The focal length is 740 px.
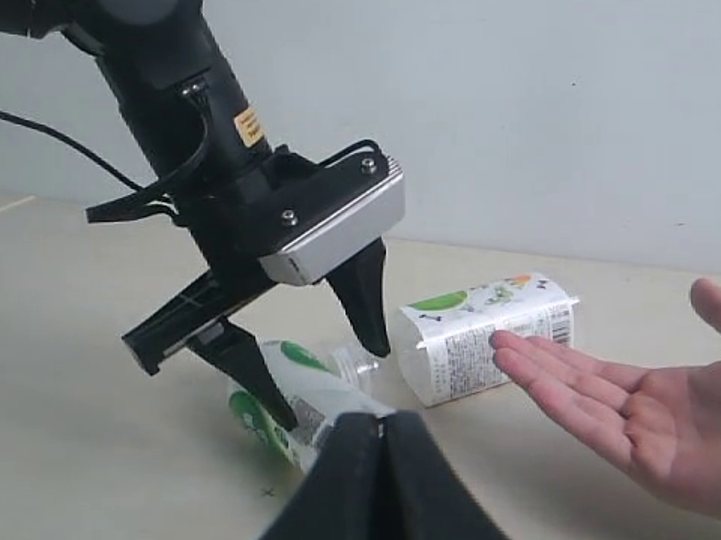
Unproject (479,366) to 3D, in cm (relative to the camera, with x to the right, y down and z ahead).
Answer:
(8.2, 6.6, 50.6)

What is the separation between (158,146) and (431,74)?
431 mm

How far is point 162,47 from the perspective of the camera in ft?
1.002

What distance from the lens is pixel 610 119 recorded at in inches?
25.38

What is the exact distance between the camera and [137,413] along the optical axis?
55.2cm

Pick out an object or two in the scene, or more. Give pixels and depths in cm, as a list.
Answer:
- white-and-green bottle (325, 395): 43.3 cm

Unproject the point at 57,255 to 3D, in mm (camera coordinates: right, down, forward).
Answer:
(-345, -16, 857)

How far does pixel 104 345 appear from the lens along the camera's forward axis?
2.135 feet

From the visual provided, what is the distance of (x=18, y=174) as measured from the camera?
1081 mm

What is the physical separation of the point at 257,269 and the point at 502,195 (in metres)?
0.433

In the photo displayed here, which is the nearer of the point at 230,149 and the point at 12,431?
the point at 230,149

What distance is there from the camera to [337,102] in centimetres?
77.2

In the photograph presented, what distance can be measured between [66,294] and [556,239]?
0.492m

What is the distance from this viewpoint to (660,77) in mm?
610

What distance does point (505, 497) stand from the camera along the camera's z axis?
1.417 feet

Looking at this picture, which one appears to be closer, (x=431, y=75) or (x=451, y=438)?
(x=451, y=438)

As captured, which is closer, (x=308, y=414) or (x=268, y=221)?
(x=268, y=221)

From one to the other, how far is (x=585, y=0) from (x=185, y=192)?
16.75 inches
